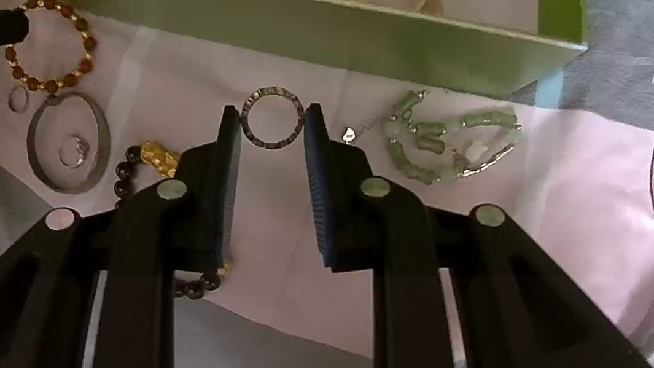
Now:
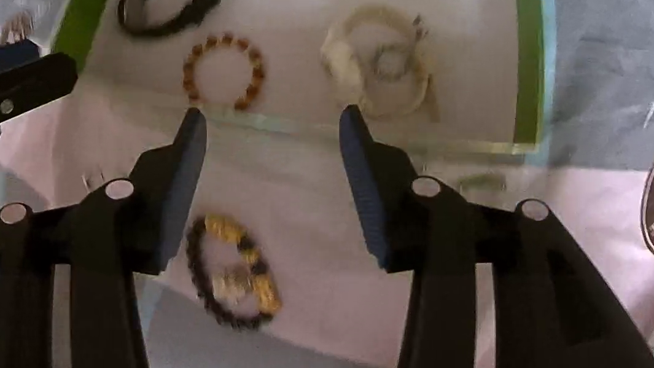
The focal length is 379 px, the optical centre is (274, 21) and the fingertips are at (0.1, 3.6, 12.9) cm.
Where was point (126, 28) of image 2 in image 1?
out of view
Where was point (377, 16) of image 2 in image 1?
out of view
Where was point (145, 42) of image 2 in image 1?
out of view
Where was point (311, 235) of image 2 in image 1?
[275, 175]
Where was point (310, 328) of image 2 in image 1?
[266, 299]
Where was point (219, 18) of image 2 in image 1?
out of view
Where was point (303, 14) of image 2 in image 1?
out of view
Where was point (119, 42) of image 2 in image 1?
out of view
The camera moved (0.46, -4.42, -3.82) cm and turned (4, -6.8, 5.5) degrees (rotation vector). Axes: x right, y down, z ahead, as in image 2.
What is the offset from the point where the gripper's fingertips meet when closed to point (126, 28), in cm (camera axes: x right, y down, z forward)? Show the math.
In image 1: out of view, so can't triangulate
Depth by eye ~ 26.0 cm
Right of the camera ~ -10.7 cm
Down from the camera ~ 0.5 cm
Offset = (right, down, depth) - fingertips = (-10.7, 0.5, 26.0) - (0.1, 3.6, 12.9) = (-10.8, -3.1, 13.1) cm
If I closed now, would that point be between the fingertips? no
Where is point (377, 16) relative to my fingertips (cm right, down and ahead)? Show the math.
In image 1: out of view, so can't triangulate
Depth by eye ~ 20.5 cm
Right of the camera = (x - centre x) * depth / focal length = (377 - 274) * 20.5 / 379 = 5.6 cm
Down from the camera = (y - centre y) * depth / focal length = (16 - 21) * 20.5 / 379 = -0.3 cm
Offset = (right, down, depth) - fingertips = (5.6, -0.3, 20.5) - (0.1, 3.6, 12.9) = (5.5, -3.9, 7.6) cm
If I closed now, would that point be between the fingertips? no
